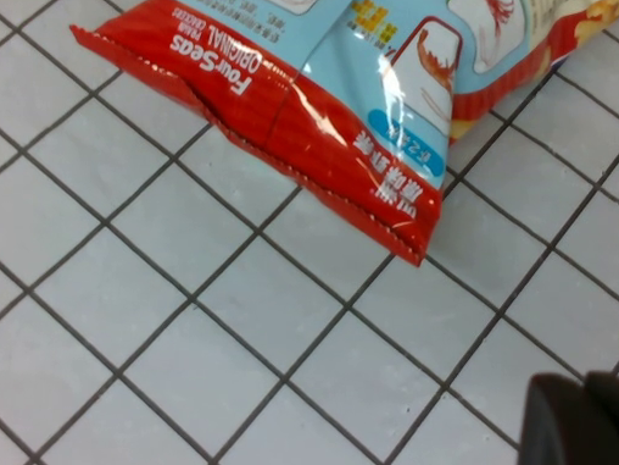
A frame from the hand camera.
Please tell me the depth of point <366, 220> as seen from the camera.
26.7 centimeters
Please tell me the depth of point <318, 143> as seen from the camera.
27.1 centimeters
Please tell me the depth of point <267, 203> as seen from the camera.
31.5 centimeters
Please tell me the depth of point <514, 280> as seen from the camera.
31.6 centimeters
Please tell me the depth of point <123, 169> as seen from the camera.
31.2 centimeters
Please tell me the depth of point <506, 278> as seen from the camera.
31.6 centimeters
